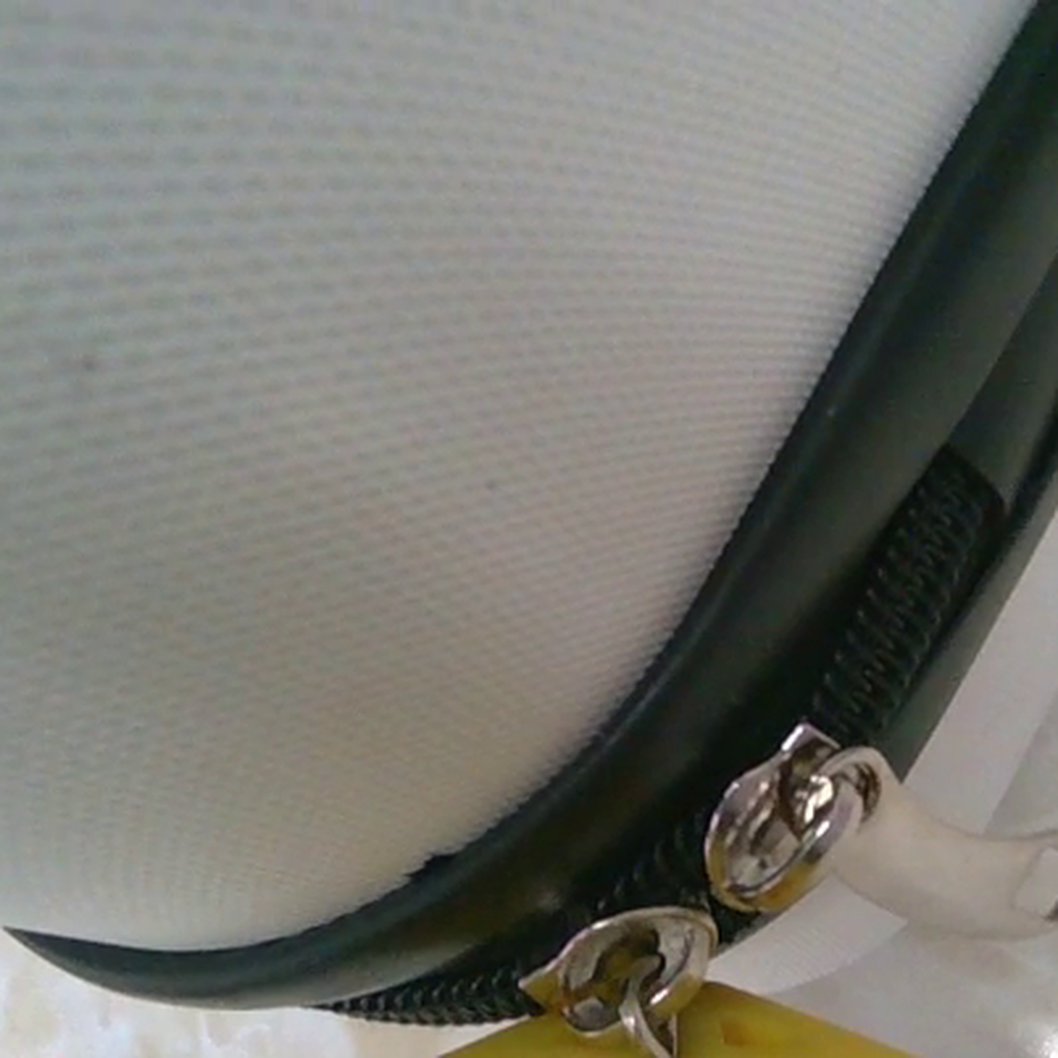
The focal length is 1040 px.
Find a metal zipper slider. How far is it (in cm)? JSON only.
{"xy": [622, 980], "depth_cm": 7.9}
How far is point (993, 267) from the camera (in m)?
0.081
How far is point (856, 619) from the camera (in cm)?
8.7
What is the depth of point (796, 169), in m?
0.069
